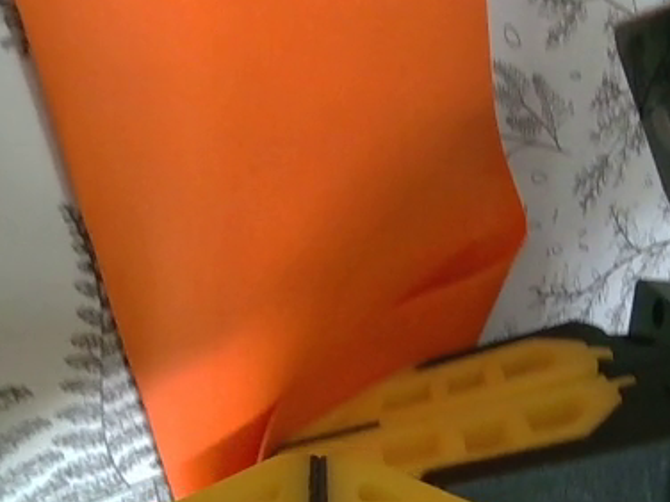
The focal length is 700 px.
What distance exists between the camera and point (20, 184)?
9.0 centimetres

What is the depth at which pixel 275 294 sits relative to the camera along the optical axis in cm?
12.1

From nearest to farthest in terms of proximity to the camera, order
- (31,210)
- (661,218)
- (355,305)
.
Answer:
(31,210) < (355,305) < (661,218)

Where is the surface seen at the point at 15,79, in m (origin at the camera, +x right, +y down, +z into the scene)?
(-0.041, -0.022, 0.087)

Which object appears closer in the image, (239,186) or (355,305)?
(239,186)

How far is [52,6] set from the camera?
0.284 feet

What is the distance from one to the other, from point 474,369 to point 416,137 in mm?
47

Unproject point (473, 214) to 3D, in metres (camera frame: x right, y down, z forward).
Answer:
(0.030, -0.008, 0.152)

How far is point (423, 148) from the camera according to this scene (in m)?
0.14

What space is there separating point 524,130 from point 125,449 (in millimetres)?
112

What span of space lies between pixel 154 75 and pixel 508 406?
79 mm

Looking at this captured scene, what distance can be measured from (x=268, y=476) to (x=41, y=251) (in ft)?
0.14

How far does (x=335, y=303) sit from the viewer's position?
0.13m

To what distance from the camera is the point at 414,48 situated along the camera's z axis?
0.428 ft

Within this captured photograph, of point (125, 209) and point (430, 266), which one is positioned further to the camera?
point (430, 266)

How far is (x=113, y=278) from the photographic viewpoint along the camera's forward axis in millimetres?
102

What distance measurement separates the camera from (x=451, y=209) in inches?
5.80

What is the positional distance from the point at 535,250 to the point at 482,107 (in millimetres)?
49

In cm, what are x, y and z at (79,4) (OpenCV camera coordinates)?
(-3.3, -3.2, 8.8)

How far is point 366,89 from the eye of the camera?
12.5 cm

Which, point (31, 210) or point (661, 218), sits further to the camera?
point (661, 218)

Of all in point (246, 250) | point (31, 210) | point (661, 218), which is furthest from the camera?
point (661, 218)

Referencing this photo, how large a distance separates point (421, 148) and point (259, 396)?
0.185ft
